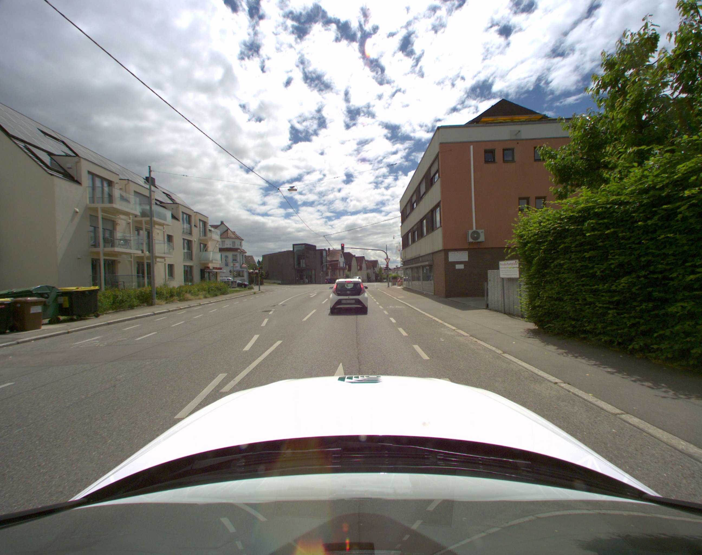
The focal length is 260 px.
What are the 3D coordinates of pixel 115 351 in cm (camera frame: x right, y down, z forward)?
(-553, 172, 605)

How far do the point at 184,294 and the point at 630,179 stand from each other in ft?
74.3

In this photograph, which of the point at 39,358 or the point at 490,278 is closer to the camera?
the point at 39,358

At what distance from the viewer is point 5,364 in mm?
5274

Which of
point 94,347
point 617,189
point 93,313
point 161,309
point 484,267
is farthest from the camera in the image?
point 484,267

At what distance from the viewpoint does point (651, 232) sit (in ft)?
12.7

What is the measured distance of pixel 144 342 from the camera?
6873mm

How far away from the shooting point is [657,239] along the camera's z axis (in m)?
3.77

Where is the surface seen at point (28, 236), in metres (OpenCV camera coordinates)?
(-18.01, -2.15, 14.45)

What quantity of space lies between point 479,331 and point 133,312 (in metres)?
15.5

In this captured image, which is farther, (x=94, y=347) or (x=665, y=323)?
(x=94, y=347)

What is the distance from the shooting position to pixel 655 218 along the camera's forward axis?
12.6 feet

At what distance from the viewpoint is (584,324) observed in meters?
5.09

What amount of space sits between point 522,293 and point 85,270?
23.1 m

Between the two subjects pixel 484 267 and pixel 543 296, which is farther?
pixel 484 267

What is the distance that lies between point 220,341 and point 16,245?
1730 centimetres

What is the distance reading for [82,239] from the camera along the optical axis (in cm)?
1610

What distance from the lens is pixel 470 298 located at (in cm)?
1558

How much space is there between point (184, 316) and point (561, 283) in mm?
13901

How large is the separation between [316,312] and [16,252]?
1730 cm

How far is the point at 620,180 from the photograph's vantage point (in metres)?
4.05

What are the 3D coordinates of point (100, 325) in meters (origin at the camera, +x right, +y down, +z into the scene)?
(-9.66, 1.85, 9.94)

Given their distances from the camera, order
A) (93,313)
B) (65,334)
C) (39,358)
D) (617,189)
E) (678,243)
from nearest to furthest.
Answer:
(678,243)
(617,189)
(39,358)
(65,334)
(93,313)
